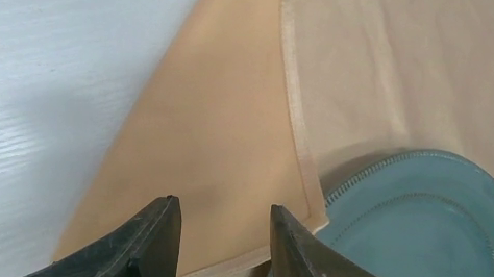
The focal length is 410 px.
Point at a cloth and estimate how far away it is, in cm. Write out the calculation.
Pixel: (205, 137)
Endpoints: (153, 76), (314, 168)
Span in pixels = √((314 − 153)² + (168 − 76)²) = 185 px
Real span ≈ 9.7 cm
Distance = focal length × real span / span in pixels = 410 × 9.7 / 185 = 21.5 cm
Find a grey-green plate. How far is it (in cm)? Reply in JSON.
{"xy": [423, 219], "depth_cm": 25.2}
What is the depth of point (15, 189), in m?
0.175
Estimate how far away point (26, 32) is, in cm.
17.3
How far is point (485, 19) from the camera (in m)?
0.274
